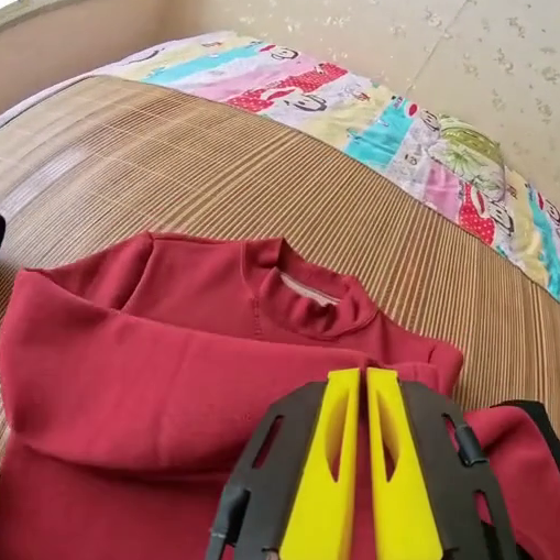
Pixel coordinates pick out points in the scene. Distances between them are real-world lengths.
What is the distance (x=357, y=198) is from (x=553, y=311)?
603 mm

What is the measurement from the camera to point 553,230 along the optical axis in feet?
3.14

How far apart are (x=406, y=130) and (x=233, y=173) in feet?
2.43

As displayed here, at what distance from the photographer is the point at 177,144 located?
0.63 metres

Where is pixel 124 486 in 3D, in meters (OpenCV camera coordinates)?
(-0.166, 0.182, 0.243)

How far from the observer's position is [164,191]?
53.2 centimetres

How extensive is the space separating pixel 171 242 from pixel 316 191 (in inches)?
12.02

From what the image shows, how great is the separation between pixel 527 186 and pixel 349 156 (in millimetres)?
1009

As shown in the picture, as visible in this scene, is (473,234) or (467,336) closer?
(467,336)

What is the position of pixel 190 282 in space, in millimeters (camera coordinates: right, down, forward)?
(-118, -1, 415)

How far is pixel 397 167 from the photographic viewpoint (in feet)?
2.63

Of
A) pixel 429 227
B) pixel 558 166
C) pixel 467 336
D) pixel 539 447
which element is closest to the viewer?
pixel 539 447

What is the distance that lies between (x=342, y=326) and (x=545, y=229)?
3.575 ft

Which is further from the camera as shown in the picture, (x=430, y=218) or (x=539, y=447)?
(x=430, y=218)

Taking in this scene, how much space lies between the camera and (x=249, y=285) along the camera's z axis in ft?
1.40

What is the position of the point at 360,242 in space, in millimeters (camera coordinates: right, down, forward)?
(141, -71, 554)

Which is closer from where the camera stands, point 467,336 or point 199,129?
point 467,336

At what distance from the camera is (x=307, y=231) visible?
536mm

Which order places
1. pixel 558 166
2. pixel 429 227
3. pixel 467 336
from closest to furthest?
1. pixel 467 336
2. pixel 429 227
3. pixel 558 166

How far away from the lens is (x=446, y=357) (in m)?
0.36

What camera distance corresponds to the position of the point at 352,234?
0.56 m

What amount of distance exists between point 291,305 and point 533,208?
1.20 meters

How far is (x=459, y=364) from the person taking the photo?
0.35 metres
